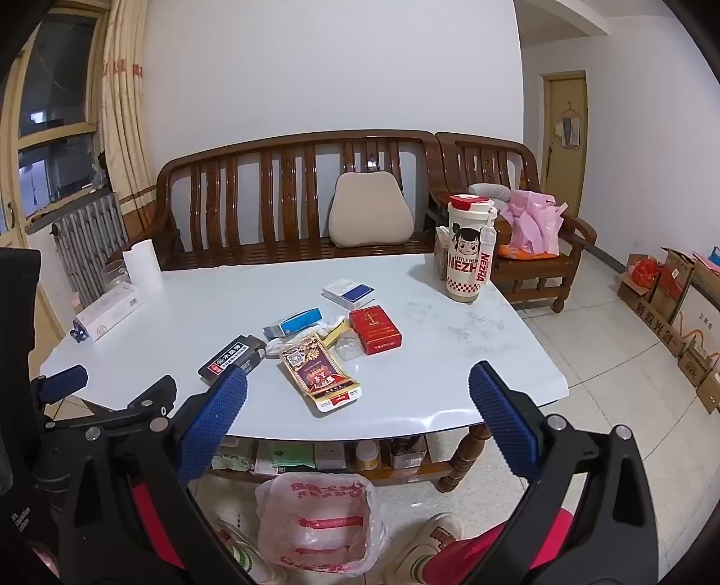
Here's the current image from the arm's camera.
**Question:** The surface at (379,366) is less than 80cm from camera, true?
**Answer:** yes

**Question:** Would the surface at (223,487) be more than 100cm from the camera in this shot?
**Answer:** no

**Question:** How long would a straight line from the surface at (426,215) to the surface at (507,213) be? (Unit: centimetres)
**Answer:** approx. 48.7cm

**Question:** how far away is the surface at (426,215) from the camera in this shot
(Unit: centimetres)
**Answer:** approx. 153.0cm

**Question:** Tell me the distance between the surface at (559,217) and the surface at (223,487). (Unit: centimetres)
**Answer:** approx. 178.3cm

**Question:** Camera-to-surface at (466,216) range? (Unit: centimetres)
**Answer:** approx. 41.1cm

